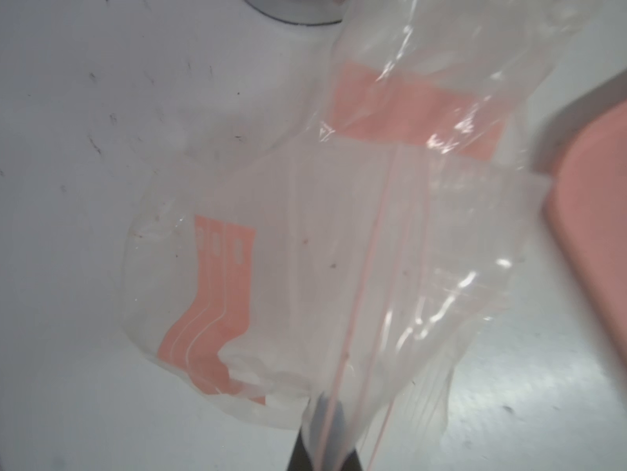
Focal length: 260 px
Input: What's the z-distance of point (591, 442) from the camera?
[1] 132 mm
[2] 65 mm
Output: 1
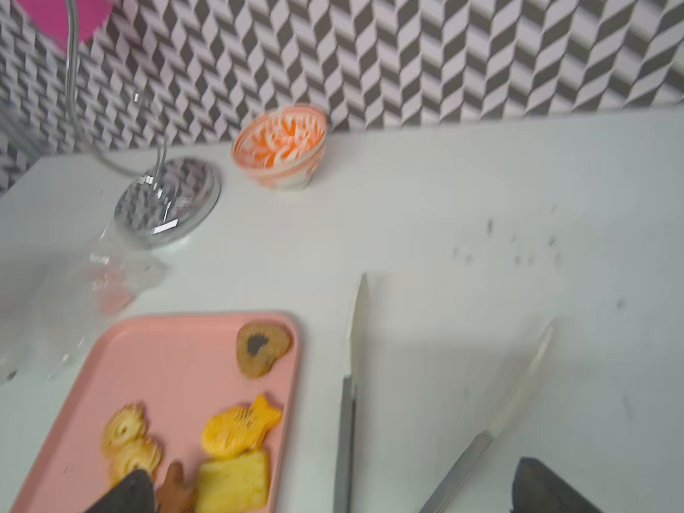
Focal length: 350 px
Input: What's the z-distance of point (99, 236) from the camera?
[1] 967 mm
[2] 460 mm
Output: 2
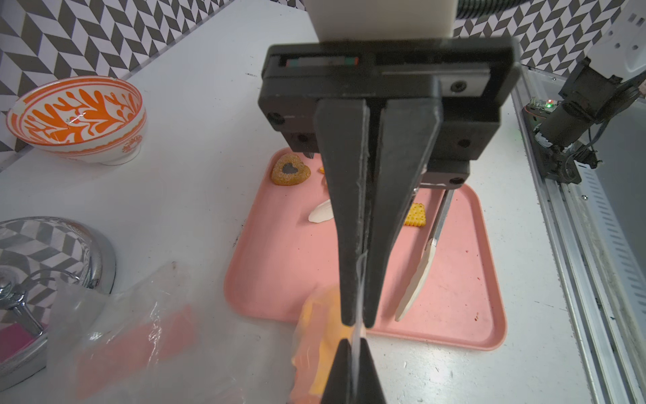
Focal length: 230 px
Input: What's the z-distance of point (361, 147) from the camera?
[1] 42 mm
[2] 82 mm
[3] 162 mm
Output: 2
